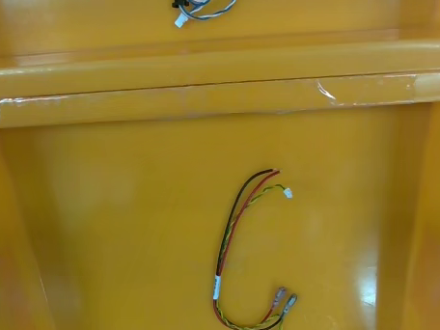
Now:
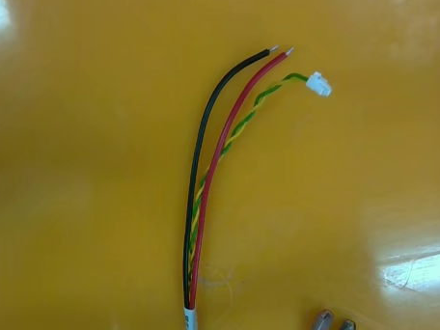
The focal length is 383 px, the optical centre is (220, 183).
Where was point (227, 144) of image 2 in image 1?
[248, 204]
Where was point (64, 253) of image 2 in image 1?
[164, 240]
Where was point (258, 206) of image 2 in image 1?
[257, 233]
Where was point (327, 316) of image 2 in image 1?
[283, 290]
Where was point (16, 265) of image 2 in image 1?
[141, 243]
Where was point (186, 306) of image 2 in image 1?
[216, 274]
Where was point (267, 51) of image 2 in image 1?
[271, 169]
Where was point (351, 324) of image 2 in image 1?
[295, 296]
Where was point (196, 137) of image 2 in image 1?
[235, 199]
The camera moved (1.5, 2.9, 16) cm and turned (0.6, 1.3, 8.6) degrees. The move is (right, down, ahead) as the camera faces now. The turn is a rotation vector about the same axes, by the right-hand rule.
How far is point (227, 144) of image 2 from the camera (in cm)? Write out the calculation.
In image 1: (248, 204)
Lens distortion: small
Without the rotation = (248, 204) rotated by (-0.6, -1.3, -8.6) degrees = (242, 204)
Disparity in y = 204 - 144 = 60 px
Pixels from centre = 204 - 183 = 21 px
Depth = (focal length * move down - pixels from centre * move ahead) / disparity = (383 * 2.9 - 21 * 16) / 60 = (1110.7 - 336) / 60 = 774.7 / 60 = 12.9 cm
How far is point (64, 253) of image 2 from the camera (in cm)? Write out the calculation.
In image 1: (164, 240)
Lens distortion: small
Without the rotation = (164, 240) rotated by (-0.6, -1.3, -8.6) degrees = (165, 253)
Disparity in x = 165 - 64 = 101 px
Pixels from centre = 165 - 220 = -55 px
Depth = (focal length * move right - pixels from centre * move ahead) / disparity = (383 * 1.5 - (-55) * 16) / 101 = (574.5 - (-880)) / 101 = 1454.5 / 101 = 14.4 cm
